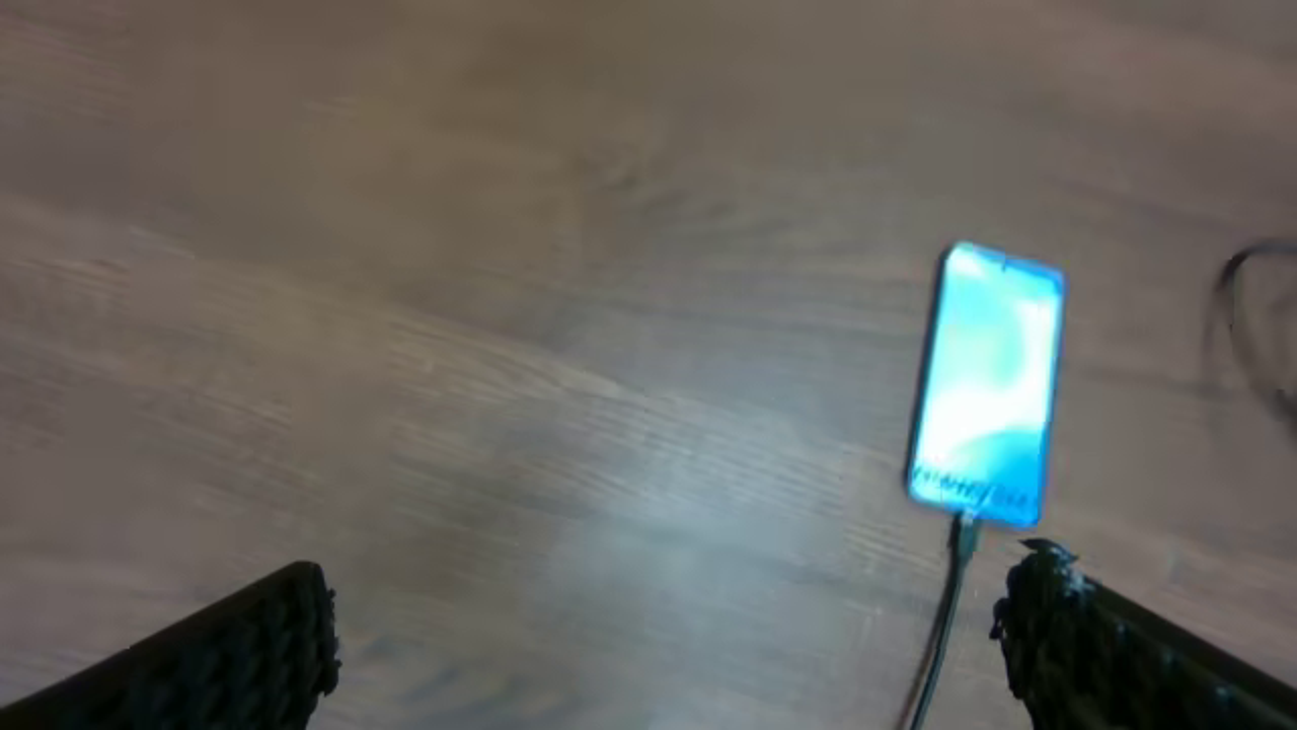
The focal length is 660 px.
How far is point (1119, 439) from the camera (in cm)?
38.5
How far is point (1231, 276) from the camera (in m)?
0.422
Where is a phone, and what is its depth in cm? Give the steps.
Position in the image: (979, 445)
Edge pixels: (925, 375), (1051, 393)
Size in pixels = √((1051 − 925)² + (393 − 375)²) = 127 px
Real size ≈ 7.6 cm
Distance = focal length × real size ÷ size in pixels = 660 × 7.6 ÷ 127 = 39.5 cm
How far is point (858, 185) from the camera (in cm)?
41.3
